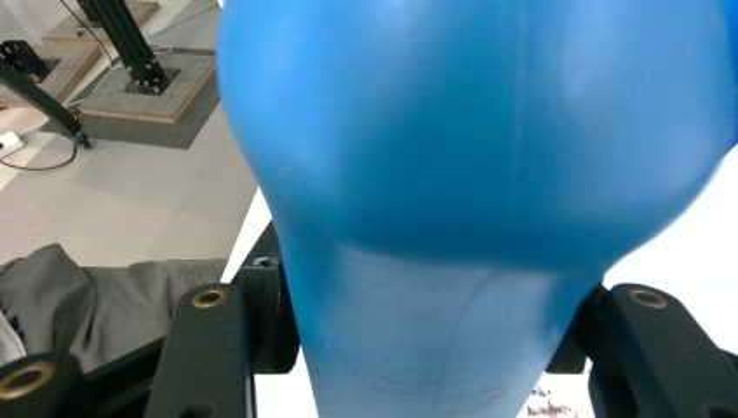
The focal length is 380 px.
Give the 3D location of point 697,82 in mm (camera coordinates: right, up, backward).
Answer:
(35, 13, -40)

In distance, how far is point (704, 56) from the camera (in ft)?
0.13

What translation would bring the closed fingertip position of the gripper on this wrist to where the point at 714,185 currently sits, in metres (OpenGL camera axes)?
(0.295, 0.027, -0.218)

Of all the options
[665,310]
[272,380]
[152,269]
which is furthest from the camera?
[152,269]

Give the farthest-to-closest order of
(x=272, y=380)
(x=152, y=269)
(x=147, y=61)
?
(x=147, y=61) → (x=152, y=269) → (x=272, y=380)

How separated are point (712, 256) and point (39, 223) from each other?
5.173ft

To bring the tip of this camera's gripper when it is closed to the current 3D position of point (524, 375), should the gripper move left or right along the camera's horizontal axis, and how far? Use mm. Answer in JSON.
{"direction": "right", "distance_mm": 22}

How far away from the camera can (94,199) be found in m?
1.22

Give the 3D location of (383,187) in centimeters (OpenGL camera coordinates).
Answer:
(0.2, 0.2, -4.1)

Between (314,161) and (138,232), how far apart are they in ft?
4.24

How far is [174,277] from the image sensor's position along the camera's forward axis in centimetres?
41.1

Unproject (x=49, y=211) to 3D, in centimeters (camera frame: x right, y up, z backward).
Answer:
(-102.2, -1.0, -120.3)

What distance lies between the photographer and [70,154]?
134.5cm

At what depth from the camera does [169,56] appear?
1629 millimetres

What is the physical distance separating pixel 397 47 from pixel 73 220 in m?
1.47

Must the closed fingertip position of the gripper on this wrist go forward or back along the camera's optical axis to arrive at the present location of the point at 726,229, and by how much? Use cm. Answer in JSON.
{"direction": "forward", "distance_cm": 19.2}

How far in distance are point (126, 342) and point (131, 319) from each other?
2.2 cm

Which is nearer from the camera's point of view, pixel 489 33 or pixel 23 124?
pixel 489 33

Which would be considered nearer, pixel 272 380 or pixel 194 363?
pixel 194 363

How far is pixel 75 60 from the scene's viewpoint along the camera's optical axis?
1.67m

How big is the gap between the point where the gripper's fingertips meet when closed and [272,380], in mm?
187

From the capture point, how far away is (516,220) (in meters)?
0.04

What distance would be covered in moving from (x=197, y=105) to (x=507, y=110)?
1.63m

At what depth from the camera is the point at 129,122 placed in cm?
142.3

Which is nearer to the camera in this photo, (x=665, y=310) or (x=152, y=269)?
(x=665, y=310)

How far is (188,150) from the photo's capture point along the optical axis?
4.332 ft

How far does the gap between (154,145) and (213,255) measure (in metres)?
0.55
